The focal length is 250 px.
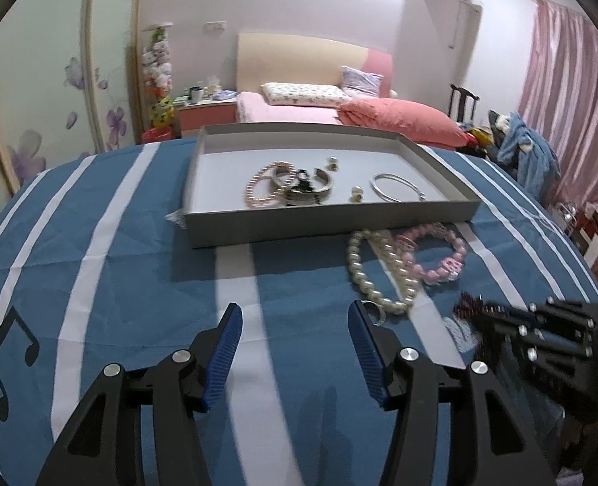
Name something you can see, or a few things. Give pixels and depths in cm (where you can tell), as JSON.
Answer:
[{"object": "grey tray", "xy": [324, 224], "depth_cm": 20.3}, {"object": "black music-note motif", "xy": [2, 408]}, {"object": "silver cuff", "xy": [316, 182]}, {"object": "thin bangle", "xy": [396, 186]}, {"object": "pearl bracelet", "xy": [262, 184]}]

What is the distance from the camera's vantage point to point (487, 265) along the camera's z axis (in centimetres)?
21.4

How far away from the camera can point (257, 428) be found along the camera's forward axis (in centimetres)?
10.3

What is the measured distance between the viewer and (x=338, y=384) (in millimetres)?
126

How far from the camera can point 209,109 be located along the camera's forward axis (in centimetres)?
160.8

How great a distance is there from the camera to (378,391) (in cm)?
6.9

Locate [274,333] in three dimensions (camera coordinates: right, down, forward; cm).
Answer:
(-1.5, 5.6, 14.6)

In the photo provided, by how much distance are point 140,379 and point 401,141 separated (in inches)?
17.91

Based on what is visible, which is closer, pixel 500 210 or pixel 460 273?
pixel 460 273

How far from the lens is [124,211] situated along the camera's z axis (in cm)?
21.0

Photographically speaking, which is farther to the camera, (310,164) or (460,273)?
(310,164)

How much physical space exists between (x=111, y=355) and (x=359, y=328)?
5.91 inches

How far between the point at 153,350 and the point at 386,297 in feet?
0.541

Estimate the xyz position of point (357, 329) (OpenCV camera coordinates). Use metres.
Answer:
(0.025, 0.037, 0.100)

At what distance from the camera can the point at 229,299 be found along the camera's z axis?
0.160 meters

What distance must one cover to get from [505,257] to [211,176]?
374 millimetres

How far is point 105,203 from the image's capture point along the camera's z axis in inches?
8.57

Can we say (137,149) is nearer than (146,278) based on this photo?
No
